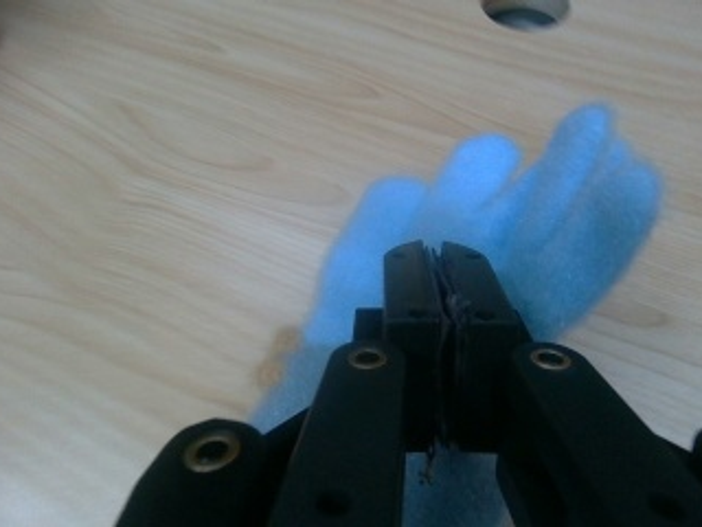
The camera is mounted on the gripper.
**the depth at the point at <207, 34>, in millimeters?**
Roughly 279 mm from the viewpoint.

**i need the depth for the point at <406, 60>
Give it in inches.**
Close to 9.9 in.

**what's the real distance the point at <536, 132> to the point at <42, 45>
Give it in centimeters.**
It's about 28.4 cm.

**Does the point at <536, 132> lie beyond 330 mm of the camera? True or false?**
False.

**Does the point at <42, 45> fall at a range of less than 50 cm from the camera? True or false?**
True.

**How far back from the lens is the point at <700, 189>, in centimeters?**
Estimated at 19.0 cm.

